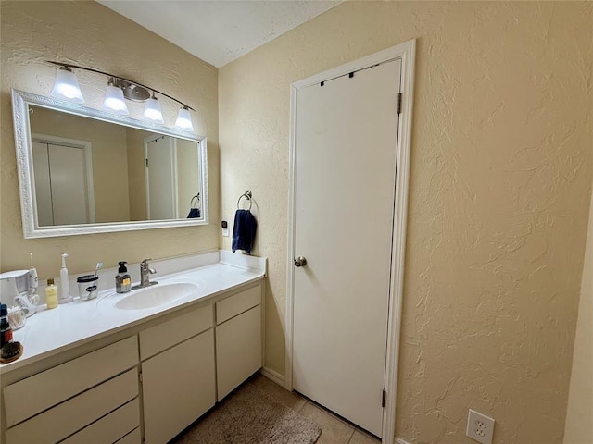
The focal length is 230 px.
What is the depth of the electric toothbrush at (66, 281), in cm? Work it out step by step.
Edges: (66, 253), (66, 303)
Physical span across the line of sight ≈ 26.2 cm
Span in pixels = 303 - 253 = 50 px
Depth = focal length * physical span / span in pixels = 230 * 26.2 / 50 = 120.5 cm
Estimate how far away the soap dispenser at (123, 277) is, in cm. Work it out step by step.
Edges: (122, 260), (123, 293)
Physical span across the line of sight ≈ 19.6 cm
Span in pixels = sqrt((123 - 122)^2 + (293 - 260)^2) = 33 px
Depth = focal length * physical span / span in pixels = 230 * 19.6 / 33 = 136.6 cm
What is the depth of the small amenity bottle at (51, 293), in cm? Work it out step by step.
Edges: (50, 278), (52, 308)
Physical span across the line of sight ≈ 15.4 cm
Span in pixels = sqrt((52 - 50)^2 + (308 - 278)^2) = 30 px
Depth = focal length * physical span / span in pixels = 230 * 15.4 / 30 = 118.1 cm
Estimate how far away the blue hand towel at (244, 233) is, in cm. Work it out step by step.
Edges: (246, 209), (242, 250)
Physical span across the line of sight ≈ 32.0 cm
Span in pixels = sqrt((246 - 242)^2 + (250 - 209)^2) = 41 px
Depth = focal length * physical span / span in pixels = 230 * 32.0 / 41 = 179.5 cm
